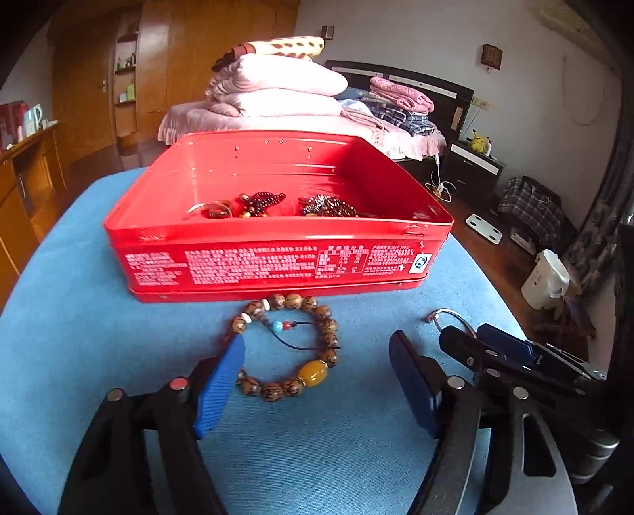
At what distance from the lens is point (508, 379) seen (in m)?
0.072

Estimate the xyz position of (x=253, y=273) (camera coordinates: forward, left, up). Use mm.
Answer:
(150, 40, -2)

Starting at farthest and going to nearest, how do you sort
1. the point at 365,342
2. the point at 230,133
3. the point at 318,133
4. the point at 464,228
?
1. the point at 464,228
2. the point at 318,133
3. the point at 230,133
4. the point at 365,342

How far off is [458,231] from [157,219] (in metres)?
1.610

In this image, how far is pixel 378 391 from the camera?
13.1cm

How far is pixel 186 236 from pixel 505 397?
17.2 cm

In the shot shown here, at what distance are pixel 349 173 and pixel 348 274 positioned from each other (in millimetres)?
221

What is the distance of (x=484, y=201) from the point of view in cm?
162.2

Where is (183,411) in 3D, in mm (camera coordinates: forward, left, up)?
(57, 41, -43)

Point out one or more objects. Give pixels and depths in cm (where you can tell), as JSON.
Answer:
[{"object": "blue tablecloth", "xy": [79, 337]}, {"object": "wooden bead bracelet", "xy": [329, 329]}, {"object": "red tin", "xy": [277, 269], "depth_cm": 15.2}]

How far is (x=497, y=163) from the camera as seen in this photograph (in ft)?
4.657

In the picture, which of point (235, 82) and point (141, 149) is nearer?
point (235, 82)

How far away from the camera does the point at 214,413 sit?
68 millimetres

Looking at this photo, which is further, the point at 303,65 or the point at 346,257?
the point at 303,65

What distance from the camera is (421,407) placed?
0.070m

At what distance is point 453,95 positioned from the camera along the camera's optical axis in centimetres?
158.5

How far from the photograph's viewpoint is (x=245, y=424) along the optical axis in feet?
0.351

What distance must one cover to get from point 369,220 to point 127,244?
148 millimetres
